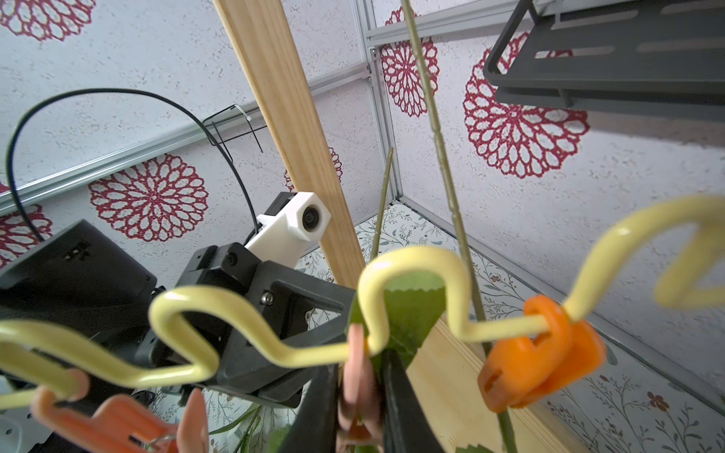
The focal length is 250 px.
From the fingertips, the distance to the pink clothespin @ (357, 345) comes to 2.1 cm.
